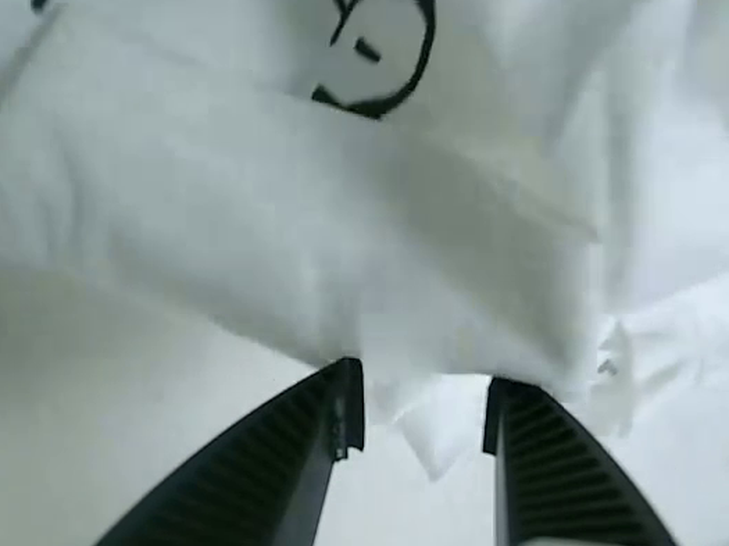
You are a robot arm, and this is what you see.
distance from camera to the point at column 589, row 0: 0.145 metres
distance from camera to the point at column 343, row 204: 0.155 metres
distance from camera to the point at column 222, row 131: 0.154 metres
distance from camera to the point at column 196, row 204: 0.157 metres
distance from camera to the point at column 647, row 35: 0.143 metres
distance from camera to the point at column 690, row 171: 0.151 metres
